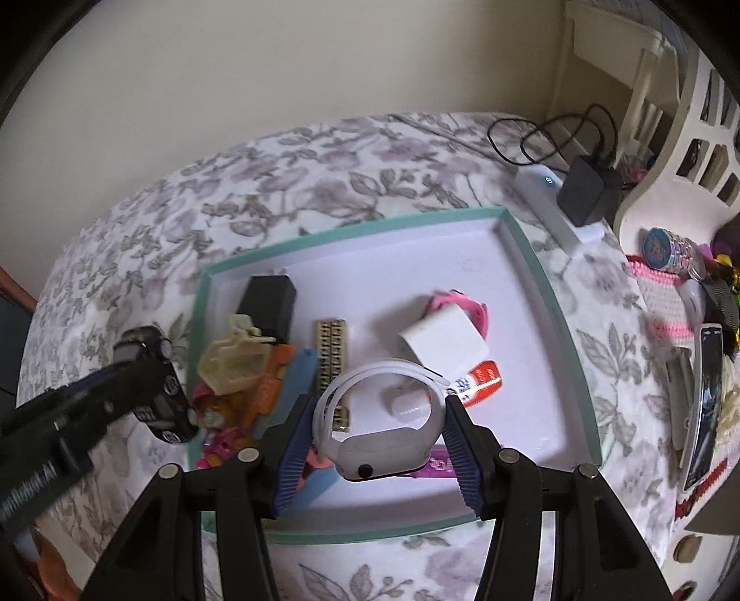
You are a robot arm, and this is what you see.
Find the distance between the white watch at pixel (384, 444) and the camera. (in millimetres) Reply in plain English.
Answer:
From the lens, the white watch at pixel (384, 444) is about 109 mm away.
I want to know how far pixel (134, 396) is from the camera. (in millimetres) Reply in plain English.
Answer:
The distance from the camera to pixel (134, 396) is 99 mm.
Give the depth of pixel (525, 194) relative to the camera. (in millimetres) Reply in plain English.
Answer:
Along the camera's viewing axis, pixel (525, 194) is 259 mm out.
